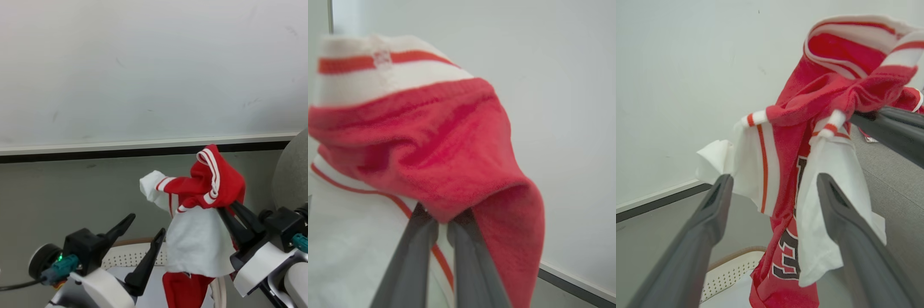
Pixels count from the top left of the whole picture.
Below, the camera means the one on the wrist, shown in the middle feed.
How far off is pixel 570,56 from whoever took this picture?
Around 51.9 centimetres.
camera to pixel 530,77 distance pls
Around 57.5 centimetres.
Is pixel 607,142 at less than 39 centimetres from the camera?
No.
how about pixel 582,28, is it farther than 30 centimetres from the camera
Yes.
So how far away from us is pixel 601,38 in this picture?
Around 48.2 centimetres.
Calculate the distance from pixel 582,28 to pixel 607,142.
Around 26.4 centimetres.
